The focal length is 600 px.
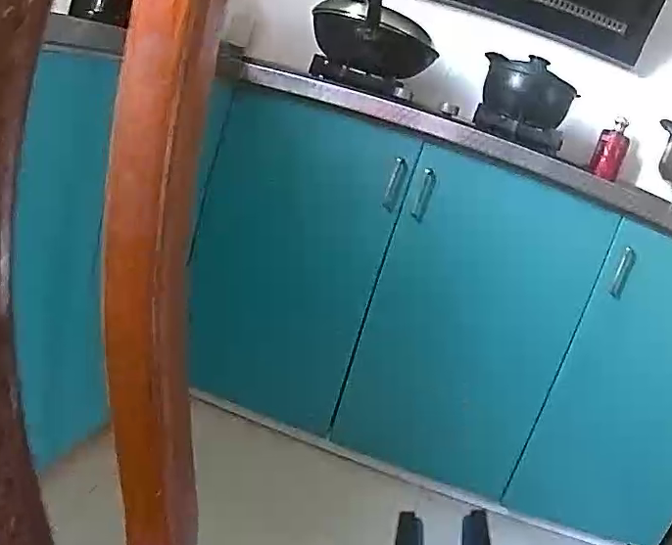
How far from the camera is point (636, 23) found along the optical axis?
1334 millimetres

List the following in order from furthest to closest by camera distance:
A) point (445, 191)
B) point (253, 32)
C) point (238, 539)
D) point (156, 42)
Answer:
point (253, 32), point (445, 191), point (238, 539), point (156, 42)

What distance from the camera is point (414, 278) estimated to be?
1181 millimetres

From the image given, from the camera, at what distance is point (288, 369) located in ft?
4.191

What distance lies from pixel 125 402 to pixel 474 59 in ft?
4.904

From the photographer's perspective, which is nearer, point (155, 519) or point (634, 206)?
point (155, 519)

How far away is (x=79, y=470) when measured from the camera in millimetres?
1028

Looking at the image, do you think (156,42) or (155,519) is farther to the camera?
(155,519)

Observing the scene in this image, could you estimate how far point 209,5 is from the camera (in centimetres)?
20.7

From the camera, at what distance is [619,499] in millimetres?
1182

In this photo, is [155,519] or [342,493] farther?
[342,493]

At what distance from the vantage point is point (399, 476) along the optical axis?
1298 mm

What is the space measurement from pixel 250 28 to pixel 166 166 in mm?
1532

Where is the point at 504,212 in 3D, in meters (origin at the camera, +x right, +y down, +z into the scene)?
(0.317, -0.120, 1.120)

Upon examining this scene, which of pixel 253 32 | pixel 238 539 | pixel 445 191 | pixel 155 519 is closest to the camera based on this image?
pixel 155 519

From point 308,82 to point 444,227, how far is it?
0.394 metres

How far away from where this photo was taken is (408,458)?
127.0cm

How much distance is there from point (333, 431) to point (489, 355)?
385mm

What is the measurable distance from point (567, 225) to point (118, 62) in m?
0.847

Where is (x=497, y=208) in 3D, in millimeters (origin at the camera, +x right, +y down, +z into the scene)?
(304, -127, 1122)

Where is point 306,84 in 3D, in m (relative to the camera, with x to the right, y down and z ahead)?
(-0.068, -0.372, 1.149)

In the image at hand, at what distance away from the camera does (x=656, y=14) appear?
1.291 metres

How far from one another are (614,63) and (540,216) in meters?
0.678
